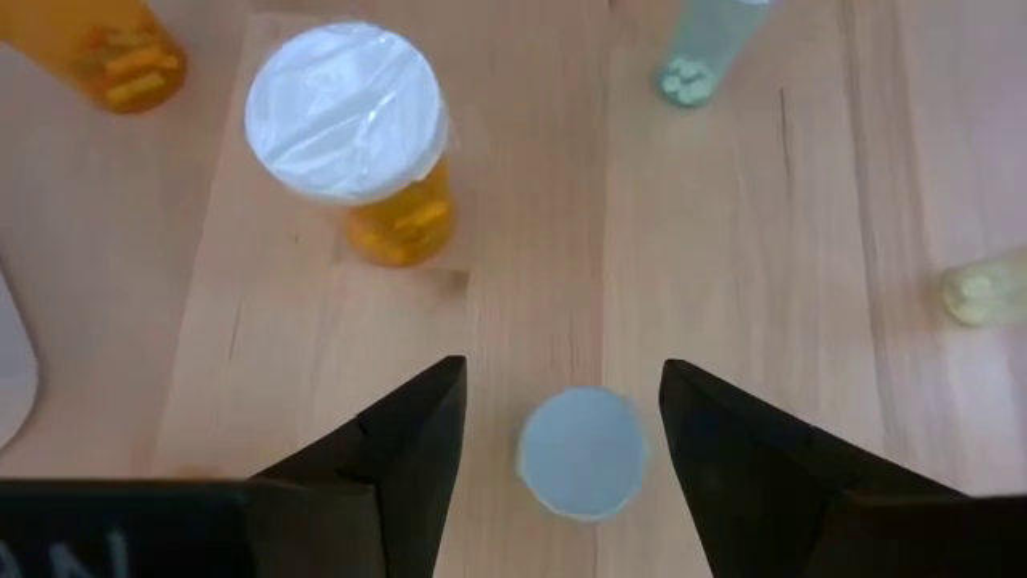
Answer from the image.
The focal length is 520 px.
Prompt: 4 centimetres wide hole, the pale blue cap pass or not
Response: Yes.

